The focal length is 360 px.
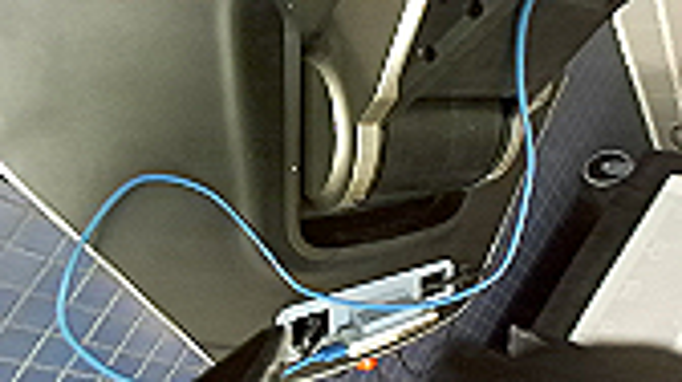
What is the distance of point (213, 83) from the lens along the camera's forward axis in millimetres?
266

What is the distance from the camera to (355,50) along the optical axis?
0.223m

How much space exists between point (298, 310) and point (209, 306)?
8.0 cm

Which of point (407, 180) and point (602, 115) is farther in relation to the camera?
point (602, 115)

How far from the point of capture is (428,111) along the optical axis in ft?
0.826

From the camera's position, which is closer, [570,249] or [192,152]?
[192,152]

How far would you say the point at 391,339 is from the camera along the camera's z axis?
353 mm

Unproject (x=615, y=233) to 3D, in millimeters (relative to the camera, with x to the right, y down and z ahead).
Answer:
(756, 88, 975)

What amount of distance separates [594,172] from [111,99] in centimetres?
133.5

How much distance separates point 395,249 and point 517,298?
102.5 cm

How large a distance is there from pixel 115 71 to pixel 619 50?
139.5cm

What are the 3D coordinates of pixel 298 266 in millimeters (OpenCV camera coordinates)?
(-33, 57, 320)

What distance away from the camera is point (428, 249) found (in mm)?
403

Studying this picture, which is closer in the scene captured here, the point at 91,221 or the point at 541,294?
the point at 91,221

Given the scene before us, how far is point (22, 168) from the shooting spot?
21.9cm

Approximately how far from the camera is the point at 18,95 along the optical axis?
0.215 m

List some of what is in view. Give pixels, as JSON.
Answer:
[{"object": "blue cable", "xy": [152, 176]}]

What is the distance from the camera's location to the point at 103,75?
234mm
